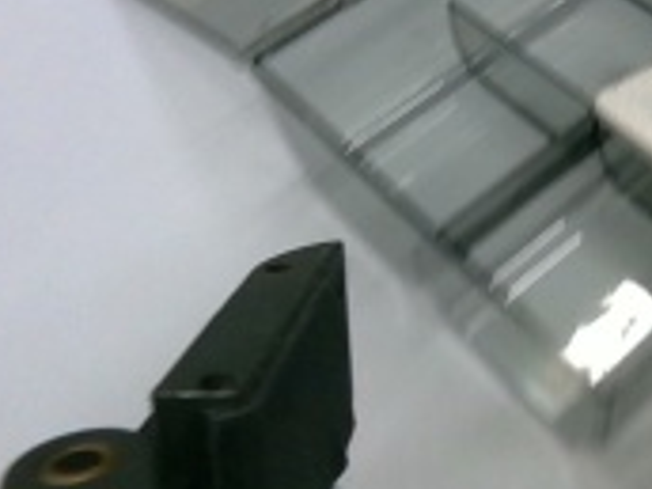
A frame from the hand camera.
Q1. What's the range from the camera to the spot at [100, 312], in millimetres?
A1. 238

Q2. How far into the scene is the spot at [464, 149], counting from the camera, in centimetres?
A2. 23.9

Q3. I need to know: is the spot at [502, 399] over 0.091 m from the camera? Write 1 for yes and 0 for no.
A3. 1

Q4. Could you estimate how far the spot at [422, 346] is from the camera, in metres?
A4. 0.210

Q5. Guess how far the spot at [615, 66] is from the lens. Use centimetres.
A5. 24.4

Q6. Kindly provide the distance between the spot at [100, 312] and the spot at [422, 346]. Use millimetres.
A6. 88

